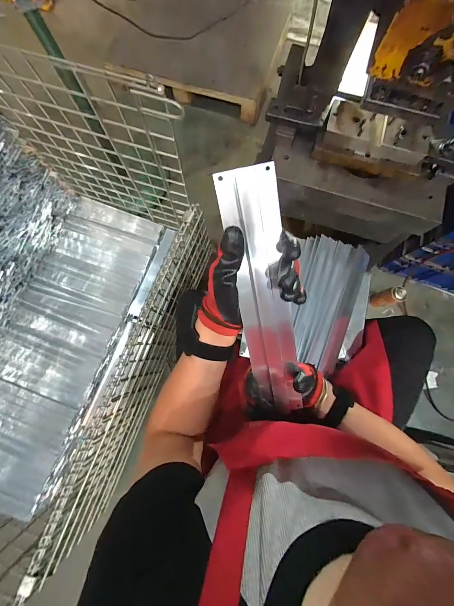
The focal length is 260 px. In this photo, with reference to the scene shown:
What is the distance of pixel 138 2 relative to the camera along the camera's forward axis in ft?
4.641

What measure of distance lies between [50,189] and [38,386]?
2.135ft

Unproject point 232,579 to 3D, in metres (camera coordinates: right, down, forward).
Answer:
(0.003, 0.178, 0.184)

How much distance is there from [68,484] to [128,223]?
77.6cm

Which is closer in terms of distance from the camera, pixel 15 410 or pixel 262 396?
pixel 262 396

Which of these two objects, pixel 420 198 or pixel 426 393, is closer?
pixel 420 198

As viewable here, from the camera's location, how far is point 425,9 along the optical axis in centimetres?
26.9

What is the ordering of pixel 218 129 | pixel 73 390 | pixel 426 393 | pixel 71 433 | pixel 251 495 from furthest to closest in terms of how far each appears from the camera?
pixel 218 129, pixel 426 393, pixel 73 390, pixel 71 433, pixel 251 495

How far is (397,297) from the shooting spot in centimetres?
107.0

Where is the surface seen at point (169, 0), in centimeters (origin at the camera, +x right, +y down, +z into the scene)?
(-33.3, -174.9, 141.3)

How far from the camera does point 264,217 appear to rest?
0.274 metres

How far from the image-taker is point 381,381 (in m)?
0.525

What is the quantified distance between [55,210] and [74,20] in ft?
4.847

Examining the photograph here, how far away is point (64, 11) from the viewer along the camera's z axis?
1.379 metres

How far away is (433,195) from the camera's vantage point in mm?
537

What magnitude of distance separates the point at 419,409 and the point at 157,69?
6.645ft

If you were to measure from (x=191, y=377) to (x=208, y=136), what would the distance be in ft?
4.739

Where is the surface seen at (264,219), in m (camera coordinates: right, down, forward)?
(0.040, -0.089, 0.275)

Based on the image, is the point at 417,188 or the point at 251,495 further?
the point at 417,188

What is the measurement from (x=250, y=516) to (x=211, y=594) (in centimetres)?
5.4

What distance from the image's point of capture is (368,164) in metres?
0.526

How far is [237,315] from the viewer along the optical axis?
0.321 m

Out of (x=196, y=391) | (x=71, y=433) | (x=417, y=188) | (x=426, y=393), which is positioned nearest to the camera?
(x=196, y=391)
